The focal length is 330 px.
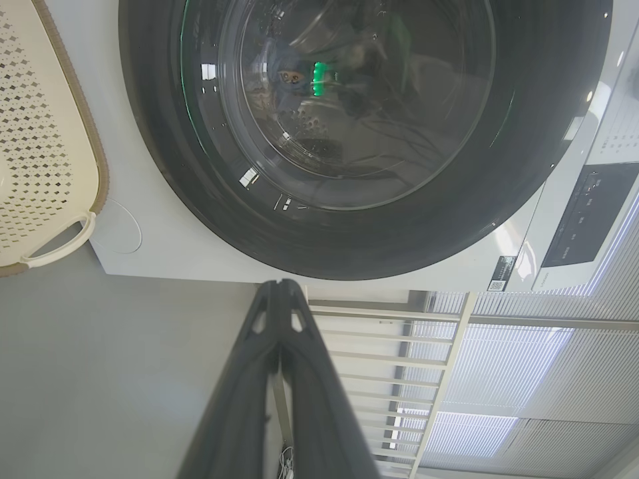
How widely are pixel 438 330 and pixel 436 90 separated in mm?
1511

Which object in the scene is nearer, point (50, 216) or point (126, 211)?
point (50, 216)

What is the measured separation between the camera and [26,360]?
409 millimetres

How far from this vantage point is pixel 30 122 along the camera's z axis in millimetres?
357

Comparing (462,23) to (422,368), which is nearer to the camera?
(462,23)

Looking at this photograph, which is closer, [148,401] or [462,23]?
[462,23]

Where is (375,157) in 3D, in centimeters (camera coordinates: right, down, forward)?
(6.9, -10.1, 40.9)

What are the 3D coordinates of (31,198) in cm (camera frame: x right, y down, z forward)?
(-37.3, -5.3, 37.9)

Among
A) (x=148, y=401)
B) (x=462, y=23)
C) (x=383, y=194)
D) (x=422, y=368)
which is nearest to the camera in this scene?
(x=462, y=23)

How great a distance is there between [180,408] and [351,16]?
959mm

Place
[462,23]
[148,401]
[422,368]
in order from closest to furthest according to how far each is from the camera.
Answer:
[462,23], [148,401], [422,368]

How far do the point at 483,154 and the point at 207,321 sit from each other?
941 millimetres

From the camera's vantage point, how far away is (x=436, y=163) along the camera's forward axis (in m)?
0.38

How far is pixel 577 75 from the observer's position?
11.70 inches

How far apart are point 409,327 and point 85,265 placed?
4.934 ft

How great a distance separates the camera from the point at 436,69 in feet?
1.17

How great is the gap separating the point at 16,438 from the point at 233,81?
0.56 metres

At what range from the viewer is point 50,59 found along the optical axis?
0.32m

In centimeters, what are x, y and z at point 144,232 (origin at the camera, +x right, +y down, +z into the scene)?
(-27.0, -1.0, 48.0)

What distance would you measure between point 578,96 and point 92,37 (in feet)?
1.64

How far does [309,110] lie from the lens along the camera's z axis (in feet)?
1.34

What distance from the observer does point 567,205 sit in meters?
0.41

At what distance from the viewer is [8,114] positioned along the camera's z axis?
350 mm
